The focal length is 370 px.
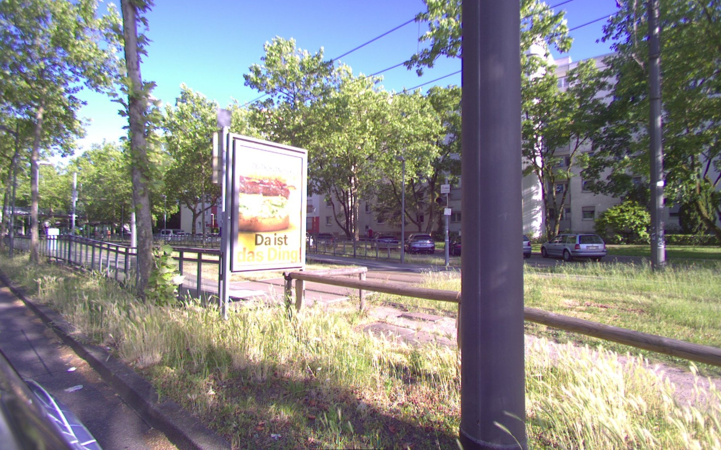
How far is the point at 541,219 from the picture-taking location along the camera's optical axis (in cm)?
3737

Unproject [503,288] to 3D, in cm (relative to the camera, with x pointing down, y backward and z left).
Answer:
(145, -866, -342)

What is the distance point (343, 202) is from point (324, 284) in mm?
34847

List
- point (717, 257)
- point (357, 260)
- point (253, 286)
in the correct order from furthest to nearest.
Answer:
point (717, 257) → point (357, 260) → point (253, 286)

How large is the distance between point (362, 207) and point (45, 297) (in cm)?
4592

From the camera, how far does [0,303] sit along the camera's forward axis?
7964 millimetres

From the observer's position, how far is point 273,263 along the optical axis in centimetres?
580

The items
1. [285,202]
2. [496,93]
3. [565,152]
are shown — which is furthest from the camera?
[565,152]

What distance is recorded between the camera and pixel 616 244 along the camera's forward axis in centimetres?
3234

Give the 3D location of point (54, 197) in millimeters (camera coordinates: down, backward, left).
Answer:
(-4305, -62385, 49983)

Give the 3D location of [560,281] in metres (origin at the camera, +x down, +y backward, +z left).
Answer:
(1.51, -10.01, -5.51)

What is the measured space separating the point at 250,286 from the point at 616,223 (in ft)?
112

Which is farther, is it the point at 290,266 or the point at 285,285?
the point at 285,285

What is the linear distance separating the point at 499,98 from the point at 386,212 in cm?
4389

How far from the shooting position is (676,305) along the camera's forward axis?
618cm

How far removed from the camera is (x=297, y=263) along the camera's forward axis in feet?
20.0

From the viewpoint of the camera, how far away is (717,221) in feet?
97.5

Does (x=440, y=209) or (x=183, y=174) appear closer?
(x=183, y=174)

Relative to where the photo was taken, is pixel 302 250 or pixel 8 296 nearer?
pixel 302 250

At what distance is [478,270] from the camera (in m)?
13.6

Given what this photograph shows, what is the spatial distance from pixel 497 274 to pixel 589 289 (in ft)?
8.75

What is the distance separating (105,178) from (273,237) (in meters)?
50.0

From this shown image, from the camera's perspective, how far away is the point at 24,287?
9.08m
